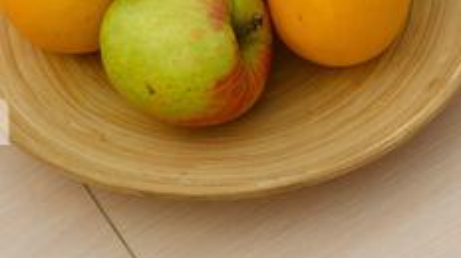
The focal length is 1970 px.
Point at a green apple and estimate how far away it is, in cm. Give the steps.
Position in the image: (189, 46)
Edges: (102, 32), (271, 56)
Size in pixels = sqrt((271 - 102)^2 + (56 - 32)^2) = 171 px
True size ≈ 8.2 cm
Depth = focal length * true size / size in pixels = 1970 * 8.2 / 171 = 94.5 cm
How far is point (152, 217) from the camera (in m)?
0.968
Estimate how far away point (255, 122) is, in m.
0.975
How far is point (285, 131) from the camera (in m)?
0.966
